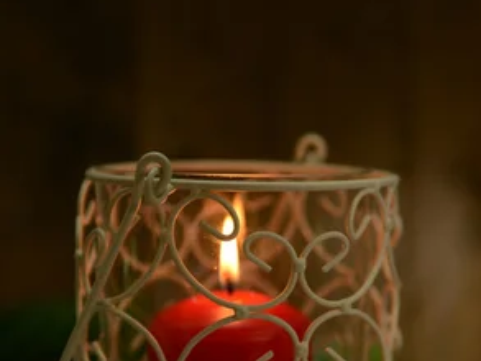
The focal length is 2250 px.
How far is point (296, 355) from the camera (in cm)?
76.9
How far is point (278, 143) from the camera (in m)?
1.063
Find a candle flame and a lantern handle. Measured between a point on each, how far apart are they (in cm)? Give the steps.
Candle flame: pixel (230, 248), depth ≈ 77.9 cm
Lantern handle: pixel (140, 192), depth ≈ 75.4 cm
Offset in the image plane ≈ 3.5 cm
Depth offset = 77.9 - 75.4 = 2.5 cm
Total distance = sqrt(offset in the image plane^2 + depth offset^2) = sqrt(3.5^2 + 2.5^2) = 4.3 cm
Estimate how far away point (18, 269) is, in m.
1.063
